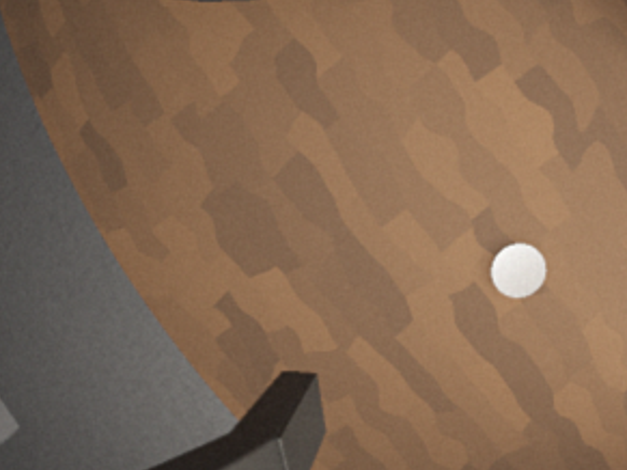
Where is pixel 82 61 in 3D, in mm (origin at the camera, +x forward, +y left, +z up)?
(236, 142, 97)

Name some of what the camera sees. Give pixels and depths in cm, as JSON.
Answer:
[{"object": "coin", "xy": [518, 270], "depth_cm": 19.2}]

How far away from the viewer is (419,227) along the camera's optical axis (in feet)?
0.67

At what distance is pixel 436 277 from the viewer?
204 millimetres

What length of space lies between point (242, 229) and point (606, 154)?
17.8 centimetres

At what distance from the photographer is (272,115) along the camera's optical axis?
0.695 ft

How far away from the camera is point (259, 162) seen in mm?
217

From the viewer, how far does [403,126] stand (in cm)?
19.7

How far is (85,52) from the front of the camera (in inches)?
9.27

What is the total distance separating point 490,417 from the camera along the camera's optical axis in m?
0.21

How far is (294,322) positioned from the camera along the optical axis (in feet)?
0.74

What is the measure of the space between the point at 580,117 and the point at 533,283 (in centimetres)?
8.1

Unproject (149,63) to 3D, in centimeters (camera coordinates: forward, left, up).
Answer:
(22.5, 9.2, 8.8)
